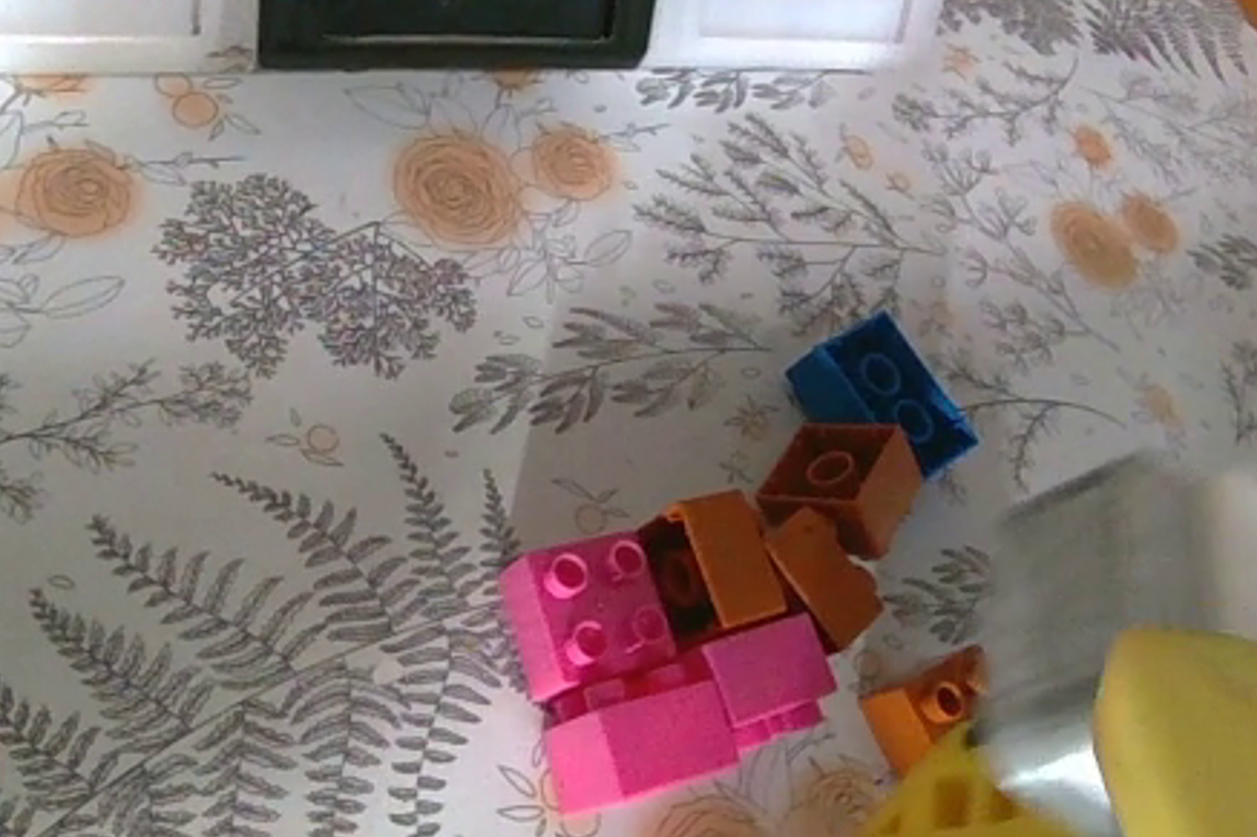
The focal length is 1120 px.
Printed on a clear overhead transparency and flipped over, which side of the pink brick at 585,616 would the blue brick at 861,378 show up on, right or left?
left

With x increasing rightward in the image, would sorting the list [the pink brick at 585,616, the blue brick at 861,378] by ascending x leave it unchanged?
yes

